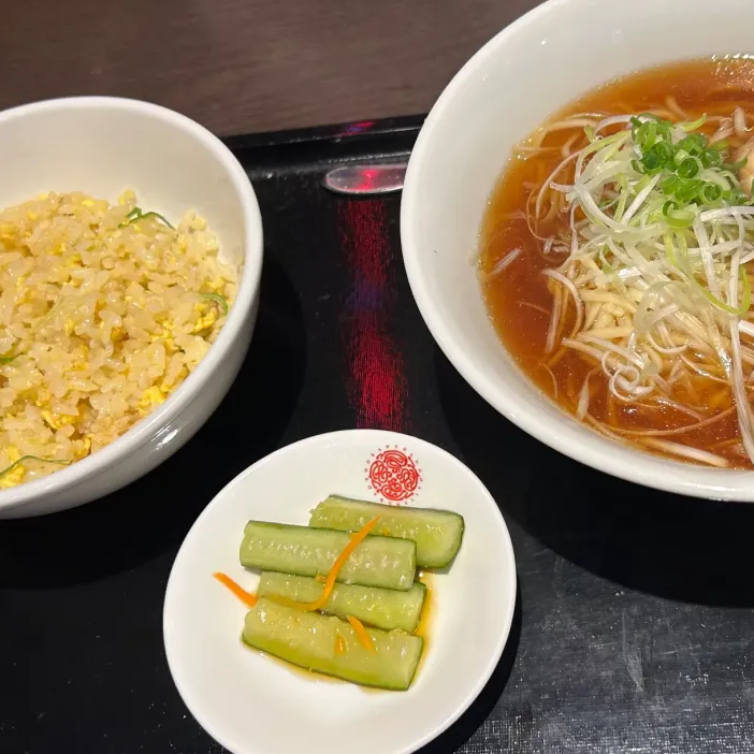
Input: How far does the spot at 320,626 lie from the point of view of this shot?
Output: 278 millimeters
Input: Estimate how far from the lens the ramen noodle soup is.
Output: 305 millimeters
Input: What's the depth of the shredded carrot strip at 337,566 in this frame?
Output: 283 millimeters
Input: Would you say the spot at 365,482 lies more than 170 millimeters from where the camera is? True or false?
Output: True
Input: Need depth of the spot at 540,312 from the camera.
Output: 306 millimeters
